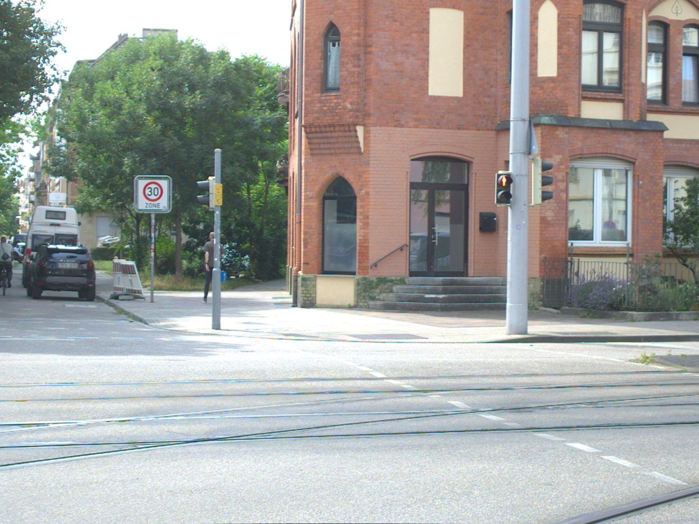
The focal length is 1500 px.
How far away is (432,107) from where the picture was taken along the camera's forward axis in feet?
115

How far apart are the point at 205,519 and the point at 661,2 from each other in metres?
29.6

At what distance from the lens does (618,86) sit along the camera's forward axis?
34834 mm

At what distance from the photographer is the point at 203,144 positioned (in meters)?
55.8

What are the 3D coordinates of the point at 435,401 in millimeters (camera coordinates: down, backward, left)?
(1352, -14592, -835)

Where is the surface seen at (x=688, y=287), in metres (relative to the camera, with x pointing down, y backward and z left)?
(0.56, -34.19, -7.70)

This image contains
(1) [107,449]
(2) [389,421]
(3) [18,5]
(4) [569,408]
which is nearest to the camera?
(1) [107,449]

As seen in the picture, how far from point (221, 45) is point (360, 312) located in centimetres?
2566

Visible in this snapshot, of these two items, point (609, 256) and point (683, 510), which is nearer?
point (683, 510)

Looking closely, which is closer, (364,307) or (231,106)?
(364,307)

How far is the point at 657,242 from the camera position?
35.1 meters

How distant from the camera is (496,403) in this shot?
47.7 feet

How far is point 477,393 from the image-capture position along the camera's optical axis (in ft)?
51.6

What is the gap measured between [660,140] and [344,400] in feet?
72.3

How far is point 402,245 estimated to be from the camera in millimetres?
34759

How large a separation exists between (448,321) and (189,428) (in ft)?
61.1

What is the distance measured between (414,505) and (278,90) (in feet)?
187

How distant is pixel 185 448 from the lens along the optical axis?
36.3ft

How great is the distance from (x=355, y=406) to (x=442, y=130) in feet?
70.5

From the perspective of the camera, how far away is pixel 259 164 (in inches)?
2275

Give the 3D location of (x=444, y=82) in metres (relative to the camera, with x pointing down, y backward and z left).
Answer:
(-4.17, -35.10, -2.21)

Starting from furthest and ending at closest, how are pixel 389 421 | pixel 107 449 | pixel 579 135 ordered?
pixel 579 135 → pixel 389 421 → pixel 107 449

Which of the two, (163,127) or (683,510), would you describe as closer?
(683,510)
